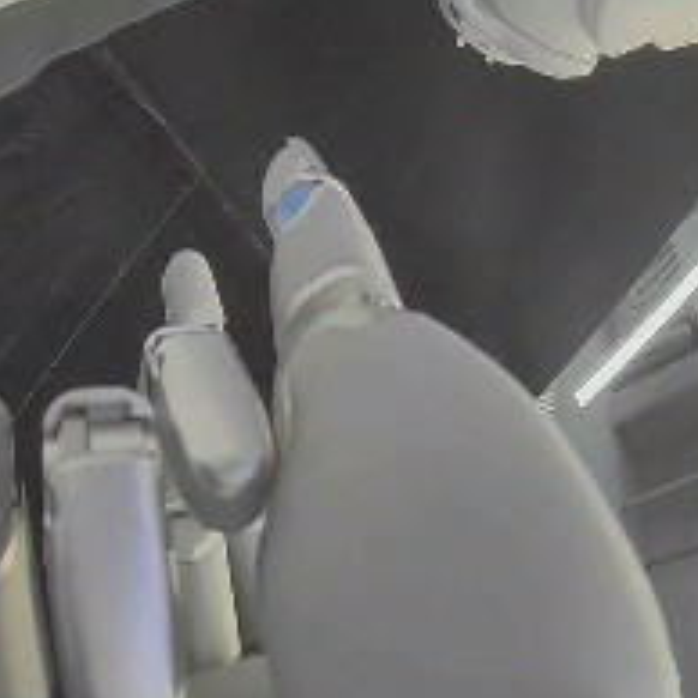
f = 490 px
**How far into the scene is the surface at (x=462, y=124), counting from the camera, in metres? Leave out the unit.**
0.987

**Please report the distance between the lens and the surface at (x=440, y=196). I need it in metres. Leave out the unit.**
1.050

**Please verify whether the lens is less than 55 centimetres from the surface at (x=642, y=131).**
no

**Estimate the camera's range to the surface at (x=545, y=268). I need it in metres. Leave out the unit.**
1.180

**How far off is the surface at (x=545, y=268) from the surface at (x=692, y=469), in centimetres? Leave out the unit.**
209.6

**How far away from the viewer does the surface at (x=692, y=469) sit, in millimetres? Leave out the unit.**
2422

